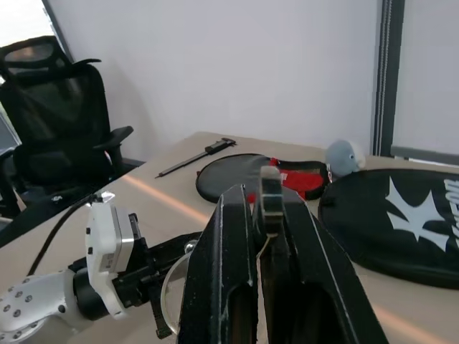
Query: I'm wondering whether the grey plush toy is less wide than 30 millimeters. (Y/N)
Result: N
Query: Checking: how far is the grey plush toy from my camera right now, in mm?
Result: Somewhere near 503 millimeters.
